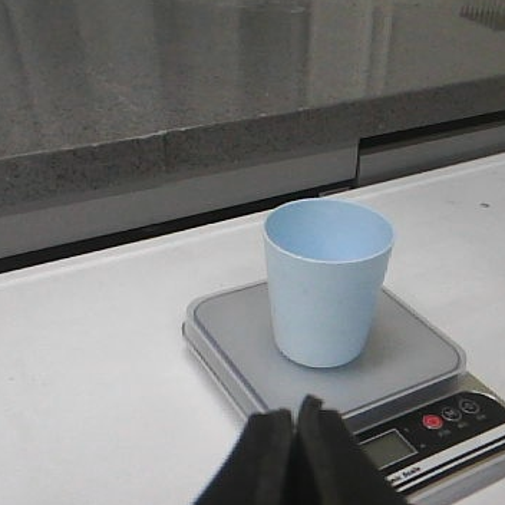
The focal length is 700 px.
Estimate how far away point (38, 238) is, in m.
0.58
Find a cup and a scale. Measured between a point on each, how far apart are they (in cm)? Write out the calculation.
Cup: pixel (327, 244), depth ≈ 44.5 cm
Scale: pixel (436, 431), depth ≈ 41.0 cm
Difference across the image ≈ 12.7 cm
Depth difference = 44.5 − 41.0 = 3.5 cm
Total distance = √(difference across the image² + depth difference²) = √(12.7² + 3.5²) = 13.2 cm
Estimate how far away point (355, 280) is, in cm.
38.1
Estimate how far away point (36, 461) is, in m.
0.41
